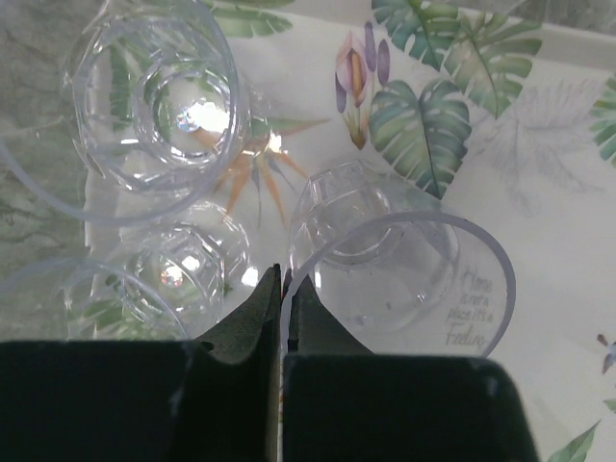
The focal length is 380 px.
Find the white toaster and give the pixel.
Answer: I don't see the white toaster anywhere in the frame.
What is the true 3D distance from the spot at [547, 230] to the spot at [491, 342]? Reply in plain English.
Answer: Estimated: 7.8 centimeters.
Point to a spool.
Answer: There isn't a spool in this view.
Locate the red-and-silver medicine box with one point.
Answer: I can't see the red-and-silver medicine box here.
